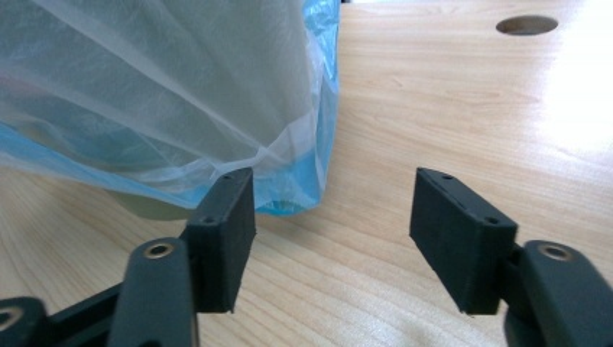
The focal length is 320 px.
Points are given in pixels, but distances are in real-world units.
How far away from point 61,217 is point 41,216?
22 millimetres

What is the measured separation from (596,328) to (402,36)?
348mm

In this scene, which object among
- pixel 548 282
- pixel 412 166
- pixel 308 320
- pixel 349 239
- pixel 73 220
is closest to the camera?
pixel 548 282

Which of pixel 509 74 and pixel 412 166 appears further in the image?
pixel 509 74

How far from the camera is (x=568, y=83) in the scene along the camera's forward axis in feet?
0.73

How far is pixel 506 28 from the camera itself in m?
0.32

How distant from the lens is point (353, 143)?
0.23 meters

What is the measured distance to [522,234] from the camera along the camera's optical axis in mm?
149

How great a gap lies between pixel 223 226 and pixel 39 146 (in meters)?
0.14

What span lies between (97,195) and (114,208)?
0.03m

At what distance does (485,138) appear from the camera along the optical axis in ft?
0.66

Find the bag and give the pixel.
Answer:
(145, 93)

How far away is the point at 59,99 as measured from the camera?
5.14 inches

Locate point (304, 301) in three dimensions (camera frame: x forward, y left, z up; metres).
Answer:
(0.149, 0.001, -0.061)

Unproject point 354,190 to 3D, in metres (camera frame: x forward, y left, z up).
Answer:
(0.194, -0.030, -0.010)

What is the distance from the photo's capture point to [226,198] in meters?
0.08

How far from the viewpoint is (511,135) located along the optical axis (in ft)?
0.65

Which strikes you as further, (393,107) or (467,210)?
(393,107)
